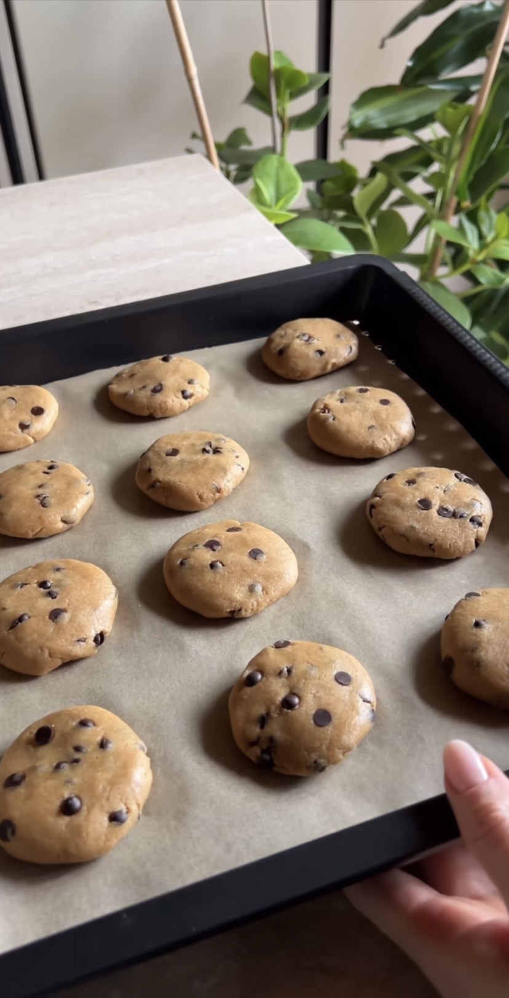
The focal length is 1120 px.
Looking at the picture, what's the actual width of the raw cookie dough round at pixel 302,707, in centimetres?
7.0 centimetres.

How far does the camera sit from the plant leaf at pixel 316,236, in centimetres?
82.9 centimetres.

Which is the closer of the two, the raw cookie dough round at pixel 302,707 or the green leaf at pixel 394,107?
The raw cookie dough round.

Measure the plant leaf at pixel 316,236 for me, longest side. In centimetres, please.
5.5 centimetres.

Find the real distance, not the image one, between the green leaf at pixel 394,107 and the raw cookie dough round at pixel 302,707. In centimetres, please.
58.1 centimetres.

